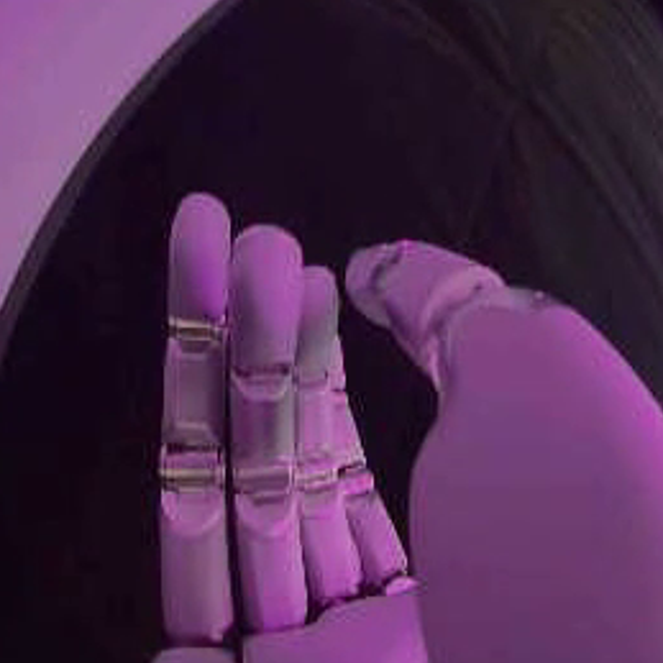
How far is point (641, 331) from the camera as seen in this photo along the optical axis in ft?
2.521

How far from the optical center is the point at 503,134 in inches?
28.08

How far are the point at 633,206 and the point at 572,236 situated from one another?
0.389 m

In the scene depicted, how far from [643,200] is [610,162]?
0.200m

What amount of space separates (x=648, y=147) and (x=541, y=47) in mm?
579

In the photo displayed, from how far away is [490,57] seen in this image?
73.5 centimetres

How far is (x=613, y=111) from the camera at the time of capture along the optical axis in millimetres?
836

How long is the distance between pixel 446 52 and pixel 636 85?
970 mm

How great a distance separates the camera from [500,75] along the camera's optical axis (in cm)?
73.5

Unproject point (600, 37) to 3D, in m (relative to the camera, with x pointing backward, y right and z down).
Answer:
(-0.879, 0.926, -0.962)

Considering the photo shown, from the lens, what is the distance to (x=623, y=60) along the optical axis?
90.2 cm

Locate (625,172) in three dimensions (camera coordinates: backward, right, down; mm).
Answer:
(-818, 922, -468)

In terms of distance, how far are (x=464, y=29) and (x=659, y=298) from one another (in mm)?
931

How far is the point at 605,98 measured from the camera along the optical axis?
835 millimetres

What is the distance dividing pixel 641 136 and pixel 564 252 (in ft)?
2.331

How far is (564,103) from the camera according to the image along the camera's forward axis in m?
0.780

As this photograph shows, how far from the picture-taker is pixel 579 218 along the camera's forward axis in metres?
0.747

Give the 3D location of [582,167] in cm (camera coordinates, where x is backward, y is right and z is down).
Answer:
(-77.1, 67.9, -40.6)
